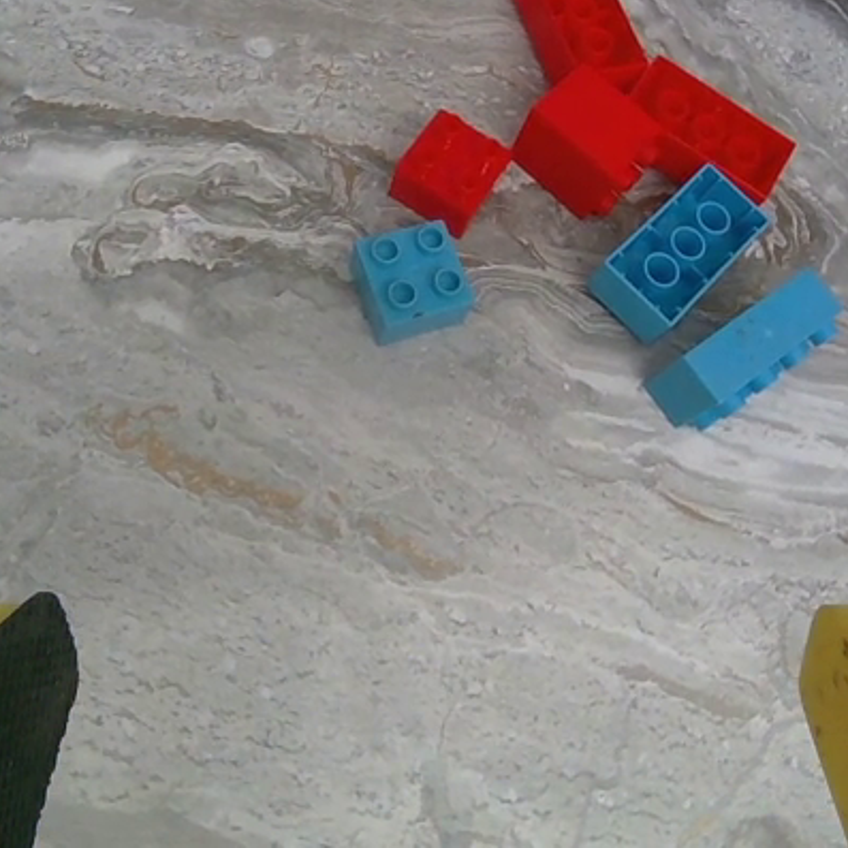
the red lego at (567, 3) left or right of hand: Right
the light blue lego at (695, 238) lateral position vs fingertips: Right 9.4 cm
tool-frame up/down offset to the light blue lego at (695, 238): Down 2.5 cm
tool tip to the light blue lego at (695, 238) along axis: 21.5 cm
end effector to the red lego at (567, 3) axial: 28.3 cm
